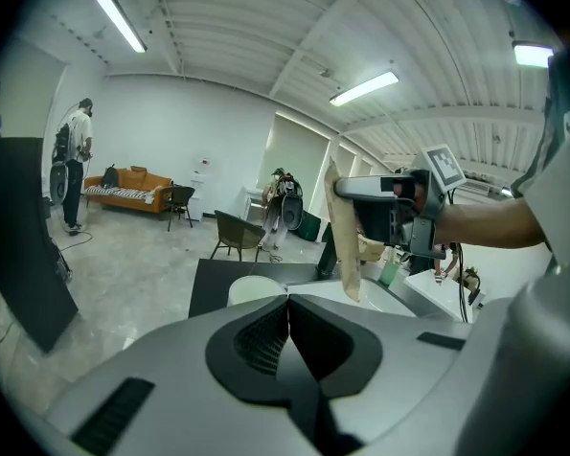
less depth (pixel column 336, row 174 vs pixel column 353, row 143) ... pixel column 336, row 174
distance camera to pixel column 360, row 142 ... 11 ft
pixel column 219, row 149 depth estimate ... 8 ft
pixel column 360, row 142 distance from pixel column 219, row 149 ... 11 ft
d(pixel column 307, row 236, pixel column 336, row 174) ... 10 ft
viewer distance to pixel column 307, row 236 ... 10 ft
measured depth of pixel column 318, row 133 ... 10 ft
